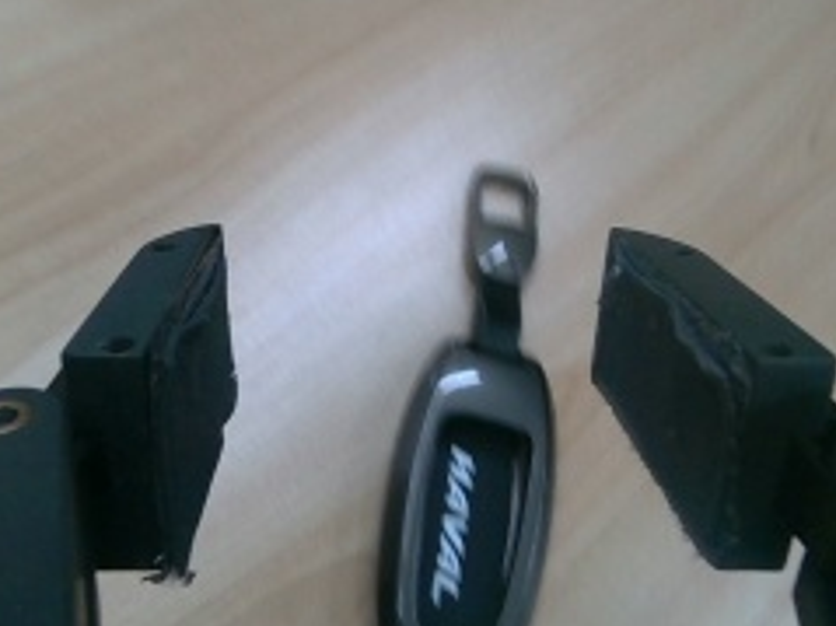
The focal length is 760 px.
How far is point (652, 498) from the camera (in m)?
0.210
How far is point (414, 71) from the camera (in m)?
0.265
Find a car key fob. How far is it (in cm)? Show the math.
Location: (466, 515)
Edges: (405, 427), (550, 448)
Size in pixels = √((550 - 405)² + (448 - 427)²) = 147 px
Physical size ≈ 3.8 cm
Distance = focal length · physical size / size in pixels = 760 · 3.8 / 147 = 19.6 cm
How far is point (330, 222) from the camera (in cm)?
23.4
